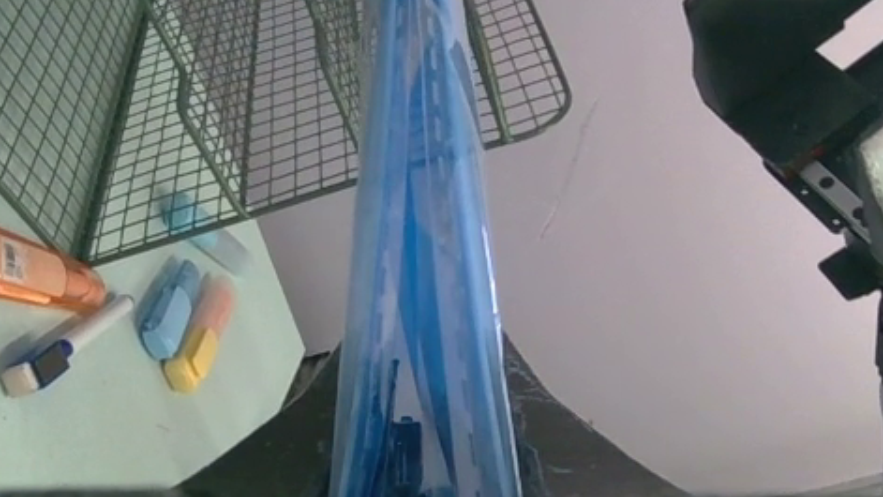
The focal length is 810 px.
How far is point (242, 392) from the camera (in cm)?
54.5
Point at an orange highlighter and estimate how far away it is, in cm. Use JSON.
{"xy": [17, 272], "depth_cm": 31.8}
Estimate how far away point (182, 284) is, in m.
0.476
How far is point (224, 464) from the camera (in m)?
0.086
